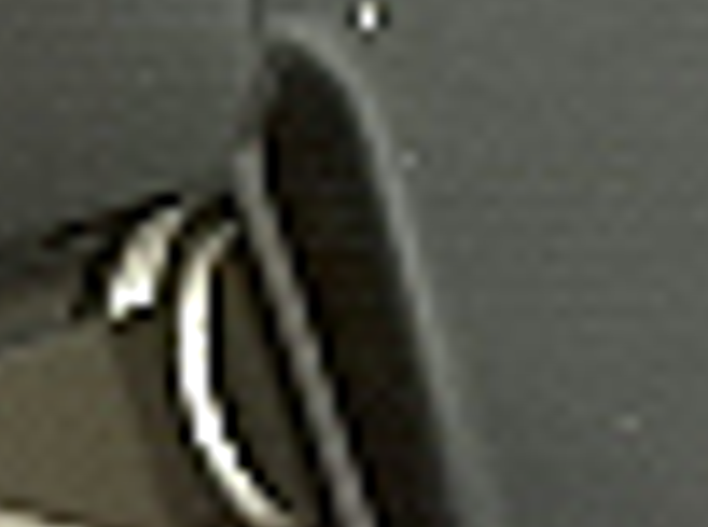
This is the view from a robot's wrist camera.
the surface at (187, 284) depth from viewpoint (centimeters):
38.6
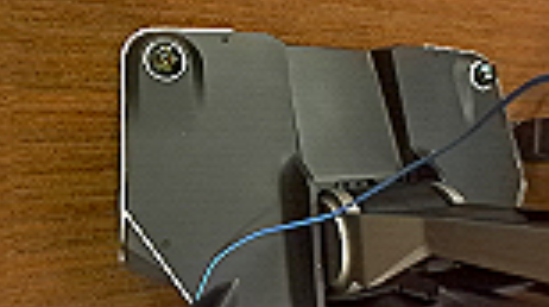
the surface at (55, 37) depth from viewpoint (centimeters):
55.9
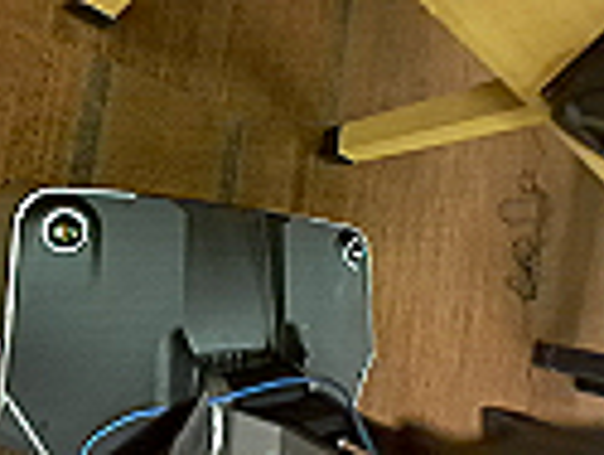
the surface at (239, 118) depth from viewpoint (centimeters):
106.2
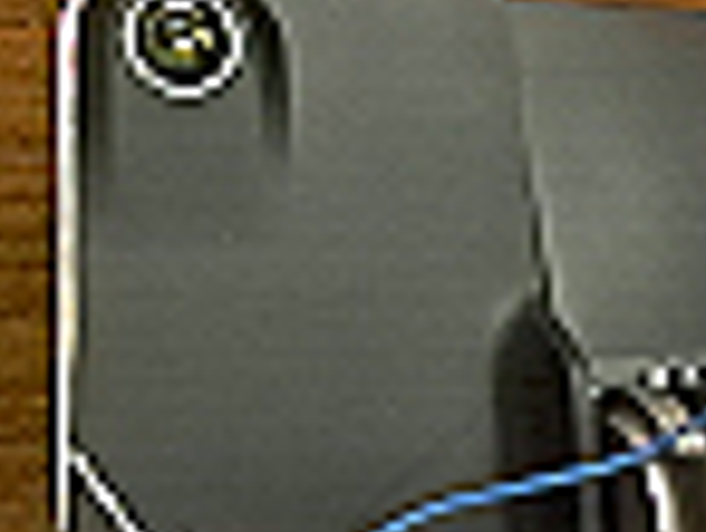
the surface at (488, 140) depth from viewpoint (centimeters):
46.9
